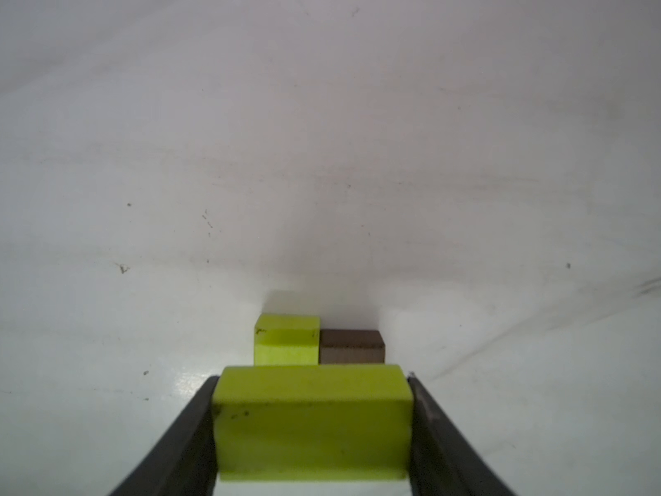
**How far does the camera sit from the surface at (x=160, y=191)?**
0.13 m

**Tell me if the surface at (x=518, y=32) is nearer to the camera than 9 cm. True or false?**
False

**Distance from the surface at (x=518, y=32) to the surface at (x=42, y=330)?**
0.27 m

